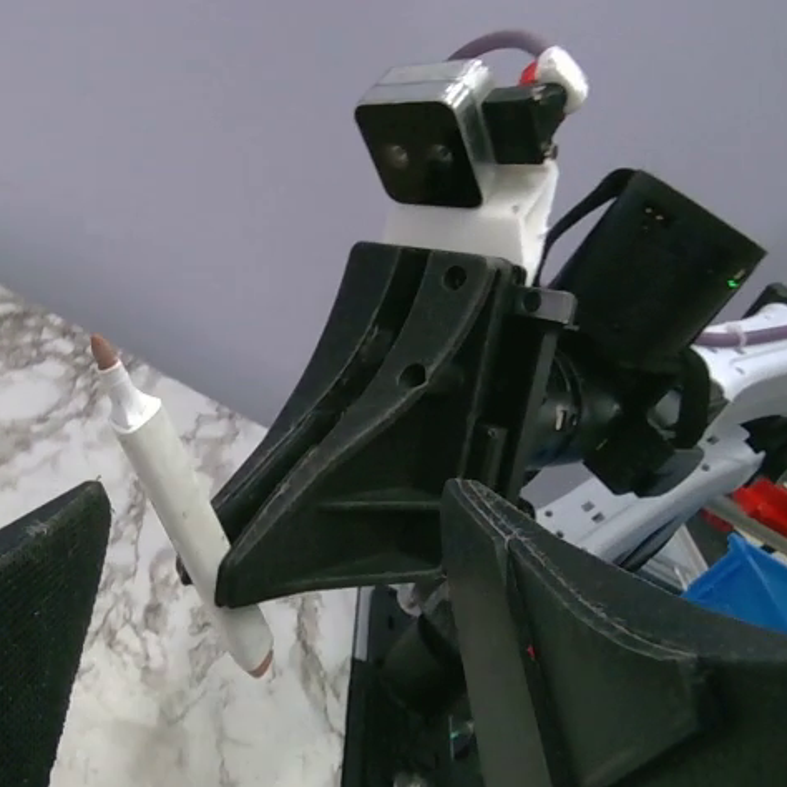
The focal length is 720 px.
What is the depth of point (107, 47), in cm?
64.2
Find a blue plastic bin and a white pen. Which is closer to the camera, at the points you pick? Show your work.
Blue plastic bin: pixel (749, 588), depth ≈ 79.3 cm
White pen: pixel (148, 439), depth ≈ 15.7 cm
Depths: 15.7 < 79.3
Closer: white pen
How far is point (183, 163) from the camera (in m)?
0.684
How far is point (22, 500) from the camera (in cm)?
51.8
